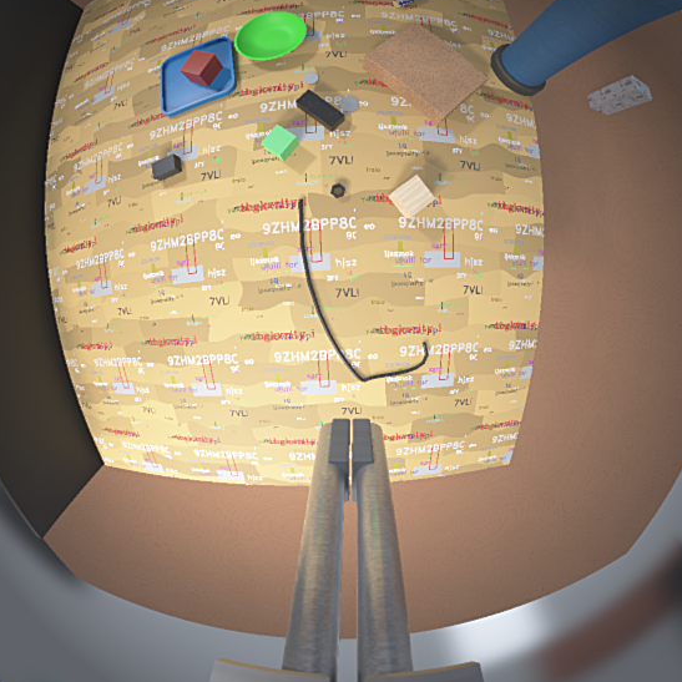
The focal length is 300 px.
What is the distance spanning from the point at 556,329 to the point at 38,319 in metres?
1.913

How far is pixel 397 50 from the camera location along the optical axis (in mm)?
247

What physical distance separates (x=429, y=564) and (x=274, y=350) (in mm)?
2406

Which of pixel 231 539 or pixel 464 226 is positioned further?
pixel 231 539

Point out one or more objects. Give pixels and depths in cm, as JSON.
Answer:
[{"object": "coin", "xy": [348, 104], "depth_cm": 29.7}, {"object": "cube", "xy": [412, 197], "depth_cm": 30.5}, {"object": "block", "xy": [321, 110], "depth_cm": 28.7}, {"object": "nut", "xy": [339, 186], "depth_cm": 32.5}]

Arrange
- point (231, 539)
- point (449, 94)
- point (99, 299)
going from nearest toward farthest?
point (449, 94) < point (99, 299) < point (231, 539)

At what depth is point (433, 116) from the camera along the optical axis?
291mm

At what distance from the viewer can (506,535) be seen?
1.801 meters

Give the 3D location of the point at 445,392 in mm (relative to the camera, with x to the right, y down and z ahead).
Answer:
(151, 74, 415)

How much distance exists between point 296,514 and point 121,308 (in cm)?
168.3

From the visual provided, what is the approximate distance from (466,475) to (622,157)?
2.165 metres

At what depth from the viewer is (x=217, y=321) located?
1.251 ft

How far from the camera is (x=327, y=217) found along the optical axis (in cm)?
34.5

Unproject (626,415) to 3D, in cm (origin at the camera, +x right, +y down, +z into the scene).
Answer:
(213.5, 56.3, 150.3)

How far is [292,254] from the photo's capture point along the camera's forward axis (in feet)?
1.174

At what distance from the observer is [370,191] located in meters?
0.335

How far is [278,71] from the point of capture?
0.280 meters

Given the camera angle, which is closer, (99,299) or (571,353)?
(99,299)
